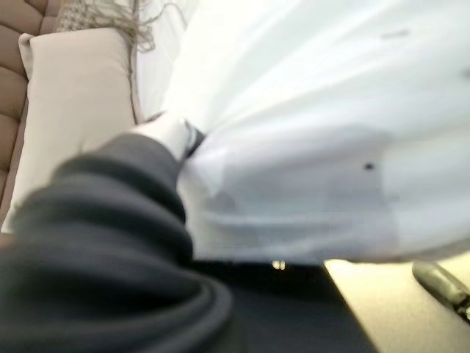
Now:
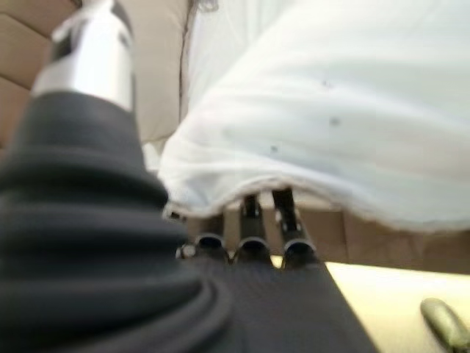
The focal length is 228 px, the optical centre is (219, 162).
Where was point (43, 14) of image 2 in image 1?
out of view
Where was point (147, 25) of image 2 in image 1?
[91, 76]
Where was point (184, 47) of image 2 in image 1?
[133, 87]
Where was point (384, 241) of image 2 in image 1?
hidden
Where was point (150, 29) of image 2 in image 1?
[95, 79]
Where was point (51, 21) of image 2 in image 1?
out of view
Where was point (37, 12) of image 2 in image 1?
out of view
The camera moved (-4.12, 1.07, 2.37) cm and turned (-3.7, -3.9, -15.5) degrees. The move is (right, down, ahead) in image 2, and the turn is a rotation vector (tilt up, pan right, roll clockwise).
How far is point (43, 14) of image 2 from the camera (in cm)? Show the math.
Same point in image 1: out of view, so can't triangulate
Estimated depth ~ 76.1 cm
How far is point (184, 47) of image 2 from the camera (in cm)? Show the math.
Same point in image 1: (133, 87)
Lens distortion: small
Without the rotation = (133, 87) rotated by (3.7, 3.9, 15.5) degrees = (173, 54)
Parallax in x = 173 - 184 = -11 px
Pixels from centre = 173 - 219 = -46 px
Depth = (focal length * move right - pixels from centre * move ahead) / parallax = (228 * (-4.12) - (-46) * 2.37) / (-11) = (-939.36 - (-109.02)) / (-11) = -830.34 / (-11) = 75.5 cm
